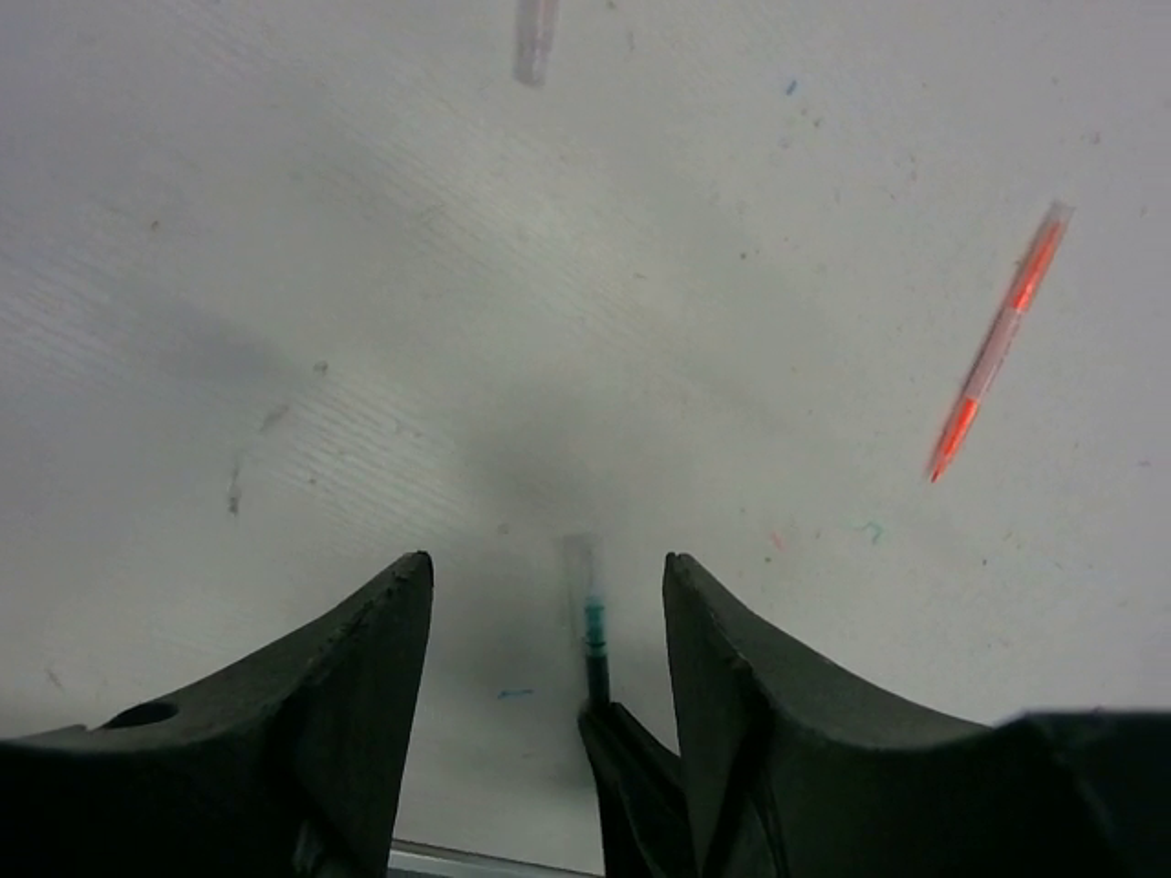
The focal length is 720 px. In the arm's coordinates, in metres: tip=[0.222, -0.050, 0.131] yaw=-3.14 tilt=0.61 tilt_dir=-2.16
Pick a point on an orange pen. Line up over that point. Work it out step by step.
Orange pen: at (1034, 266)
Where the gripper would land: (444, 405)
Gap right in the picture ≈ 0.292 m
Gap up in the picture ≈ 0.043 m
Picture right, in the arm's axes = (cos(yaw), sin(yaw)) = (cos(-3.14), sin(-3.14)) = (-1.000, -0.002)
Picture up, in the arm's axes = (-sin(yaw), cos(yaw)) = (0.002, -1.000)
Move = gap right × picture right + gap up × picture up = 0.292 × (-1.000, -0.002) + 0.043 × (0.002, -1.000) = (-0.292, -0.044) m
Goal = tip + move = (0.222, -0.050) + (-0.292, -0.044) = (-0.070, -0.094) m
Distance to move = √((-0.292)² + (-0.044)²) = 0.295 m
Lined up before the move (within 0.02 m)? 0.295 ≥ 0.02, so no
